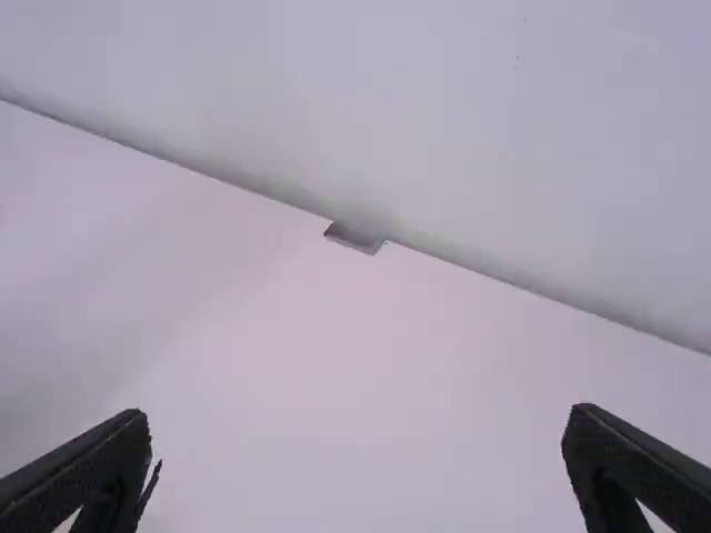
(1) Depth reading at the point at column 407, row 179?
[A] 83.3 centimeters
[B] 153.2 centimeters
[C] 45.3 centimeters
[D] 24.7 centimeters
Solution: C
(2) The point at column 526, row 314: more than 70 centimeters from the lens or not?
[A] No
[B] Yes
Solution: A
(3) What distance is the point at column 543, row 96 from the camera at?
[A] 19.1 centimeters
[B] 62.4 centimeters
[C] 34.5 centimeters
Solution: C
(4) Which lies at the greater depth: the point at column 673, row 50 or the point at column 643, row 389?
[A] the point at column 643, row 389
[B] the point at column 673, row 50
Solution: A
(5) How far away from the viewer does the point at column 527, row 459 sit?
[A] 44.5 centimeters
[B] 31.7 centimeters
[C] 22.6 centimeters
Solution: B
(6) I want to know how far the point at column 526, row 314 is from the point at column 407, row 179.
[A] 18.0 centimeters
[B] 39.4 centimeters
Solution: A
